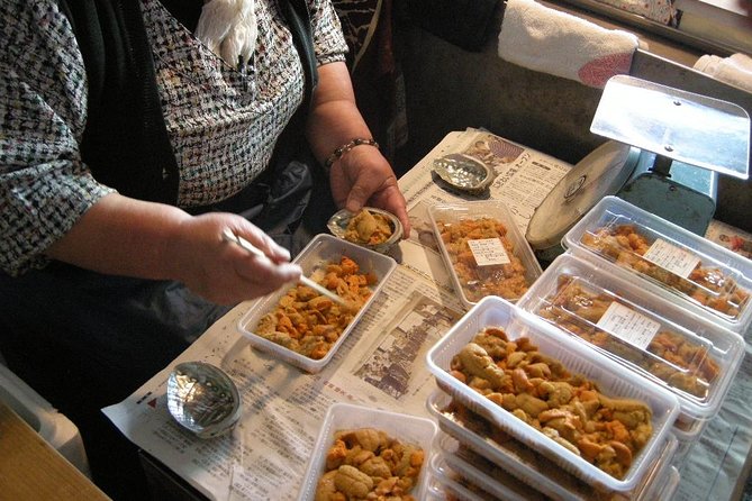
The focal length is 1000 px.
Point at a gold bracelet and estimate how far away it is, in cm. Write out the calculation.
Position in the image: (346, 149)
Edge pixels: (324, 162), (372, 139)
Span in the image = sqrt((372 - 324)^2 + (162 - 139)^2) = 53 px
Physical span ≈ 6.0 cm
Depth = focal length * physical span / span in the image = 1000 * 6.0 / 53 = 113.2 cm
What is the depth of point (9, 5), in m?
0.789
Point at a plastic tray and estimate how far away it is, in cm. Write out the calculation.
Position in the image: (576, 364)
Edge pixels: (450, 330), (659, 445)
Span in the image = sqrt((659 - 450)^2 + (445 - 330)^2) = 239 px
Physical span ≈ 19.2 cm
Depth = focal length * physical span / span in the image = 1000 * 19.2 / 239 = 80.3 cm
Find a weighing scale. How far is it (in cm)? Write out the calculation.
Position in the image: (650, 158)
Edge pixels: (531, 219), (744, 111)
Span in the image = sqrt((744 - 531)^2 + (219 - 111)^2) = 239 px
Physical span ≈ 23.5 cm
Depth = focal length * physical span / span in the image = 1000 * 23.5 / 239 = 98.3 cm
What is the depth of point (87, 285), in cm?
94.4
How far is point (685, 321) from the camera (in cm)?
87.7
